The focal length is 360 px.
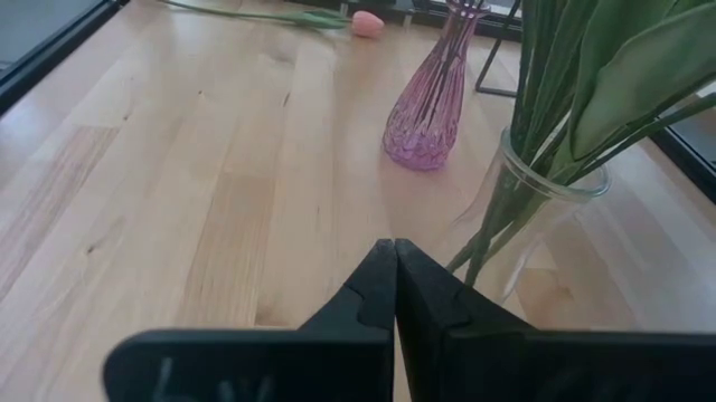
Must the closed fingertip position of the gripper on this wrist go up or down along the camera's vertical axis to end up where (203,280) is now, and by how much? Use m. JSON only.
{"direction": "down", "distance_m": 0.033}

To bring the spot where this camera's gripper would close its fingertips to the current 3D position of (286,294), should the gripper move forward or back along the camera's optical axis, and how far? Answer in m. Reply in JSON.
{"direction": "forward", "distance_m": 0.130}

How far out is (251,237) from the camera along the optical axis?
263 millimetres

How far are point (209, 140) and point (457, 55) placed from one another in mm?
222

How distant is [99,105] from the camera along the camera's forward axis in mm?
329

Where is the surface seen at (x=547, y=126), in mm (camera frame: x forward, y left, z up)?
(134, -69, 27)

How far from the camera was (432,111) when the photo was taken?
0.313m

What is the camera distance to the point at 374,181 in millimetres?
327

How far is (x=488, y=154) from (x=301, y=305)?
25.8 cm

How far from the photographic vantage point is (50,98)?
12.77 inches

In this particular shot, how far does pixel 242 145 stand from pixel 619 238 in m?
0.356

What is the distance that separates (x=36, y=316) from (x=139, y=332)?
56 millimetres

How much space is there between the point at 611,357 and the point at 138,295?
249 mm

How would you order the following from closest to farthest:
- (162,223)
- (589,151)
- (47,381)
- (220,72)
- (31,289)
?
(589,151) < (47,381) < (31,289) < (162,223) < (220,72)

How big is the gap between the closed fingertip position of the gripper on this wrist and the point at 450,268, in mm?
110

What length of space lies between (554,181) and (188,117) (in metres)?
0.318

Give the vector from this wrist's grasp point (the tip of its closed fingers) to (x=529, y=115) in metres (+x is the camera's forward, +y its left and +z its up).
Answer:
(0.029, -0.053, 0.051)

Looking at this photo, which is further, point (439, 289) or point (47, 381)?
point (47, 381)

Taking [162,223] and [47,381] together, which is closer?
[47,381]

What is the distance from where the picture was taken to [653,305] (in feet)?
0.947

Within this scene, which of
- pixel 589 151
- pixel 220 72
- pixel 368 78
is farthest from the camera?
pixel 368 78

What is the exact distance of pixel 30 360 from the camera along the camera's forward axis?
0.188m

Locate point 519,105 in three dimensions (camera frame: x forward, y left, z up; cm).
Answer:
(14.1, -6.2, 3.7)

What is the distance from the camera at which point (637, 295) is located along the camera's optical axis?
0.292m

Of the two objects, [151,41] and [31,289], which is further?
[151,41]

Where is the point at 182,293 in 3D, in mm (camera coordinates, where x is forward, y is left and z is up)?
(227, 111, -58)

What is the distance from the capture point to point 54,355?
0.628 ft
